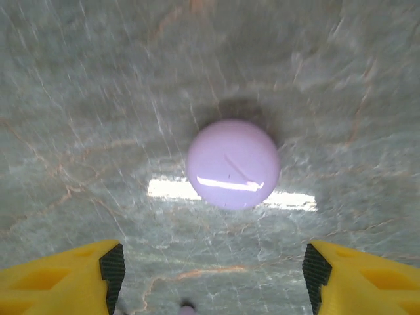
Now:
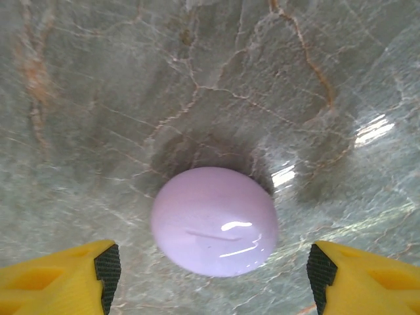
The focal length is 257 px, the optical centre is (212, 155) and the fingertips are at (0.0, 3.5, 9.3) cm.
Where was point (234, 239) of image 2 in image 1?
[249, 180]
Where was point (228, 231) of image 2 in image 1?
[250, 171]
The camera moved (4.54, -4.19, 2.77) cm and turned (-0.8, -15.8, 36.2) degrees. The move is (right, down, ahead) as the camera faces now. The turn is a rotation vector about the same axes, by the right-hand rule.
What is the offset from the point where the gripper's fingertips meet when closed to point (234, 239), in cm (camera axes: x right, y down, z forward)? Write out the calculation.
Same point in image 1: (249, 180)
Lens distortion: small
With the camera's turn undone = (249, 180) rotated by (0.8, 15.8, -36.2) degrees = (329, 127)
Disparity in y = 127 − 239 = -112 px
Pixels from centre = 127 − 155 = -28 px
Depth = (focal length × move down − pixels from centre × move ahead) ÷ disparity = (257 × (-4.19) − (-28) × 2.77) ÷ (-112) = (-1076.83 − (-77.56)) ÷ (-112) = -999.27 ÷ (-112) = 8.9 cm
Right of the camera = (x − centre x) × depth ÷ focal length = (234 − 212) × 8.9 ÷ 257 = 0.8 cm
Down from the camera = (y − centre y) × depth ÷ focal length = (239 − 155) × 8.9 ÷ 257 = 2.9 cm
From the fingertips = (right, down, depth) − fingertips = (0.8, 2.9, 8.9) − (0.0, 3.5, 9.3) = (0.8, -0.6, -0.4) cm
Between the fingers? yes
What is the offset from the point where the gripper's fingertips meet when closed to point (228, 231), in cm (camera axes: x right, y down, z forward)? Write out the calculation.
Same point in image 1: (250, 171)
Lens distortion: small
With the camera's turn undone = (250, 171) rotated by (0.8, 15.8, -36.2) degrees = (324, 118)
Disparity in y = 118 − 231 = -113 px
Pixels from centre = 118 − 155 = -37 px
Depth = (focal length × move down − pixels from centre × move ahead) ÷ disparity = (257 × (-4.19) − (-37) × 2.77) ÷ (-113) = (-1076.83 − (-102.49)) ÷ (-113) = -974.34 ÷ (-113) = 8.6 cm
Right of the camera = (x − centre x) × depth ÷ focal length = (228 − 212) × 8.6 ÷ 257 = 0.5 cm
Down from the camera = (y − centre y) × depth ÷ focal length = (231 − 155) × 8.6 ÷ 257 = 2.5 cm
From the fingertips = (right, down, depth) − fingertips = (0.5, 2.5, 8.6) − (0.0, 3.5, 9.3) = (0.5, -1.0, -0.7) cm
Between the fingers? maybe
